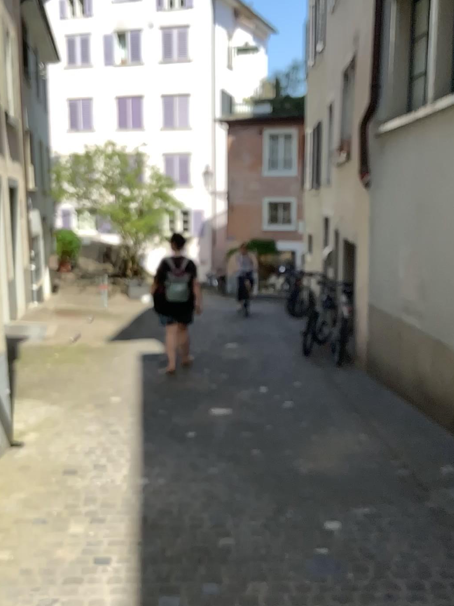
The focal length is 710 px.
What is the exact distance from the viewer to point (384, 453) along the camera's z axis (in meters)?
4.88

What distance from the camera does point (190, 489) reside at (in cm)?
422

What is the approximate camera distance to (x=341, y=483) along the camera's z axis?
4326mm

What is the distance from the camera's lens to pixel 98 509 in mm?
3880

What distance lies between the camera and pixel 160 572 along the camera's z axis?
3.12m

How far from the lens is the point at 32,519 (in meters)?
3.74

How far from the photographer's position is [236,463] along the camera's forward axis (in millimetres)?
4731

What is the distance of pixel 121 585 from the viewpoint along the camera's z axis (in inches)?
118

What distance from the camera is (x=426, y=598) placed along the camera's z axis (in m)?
2.90
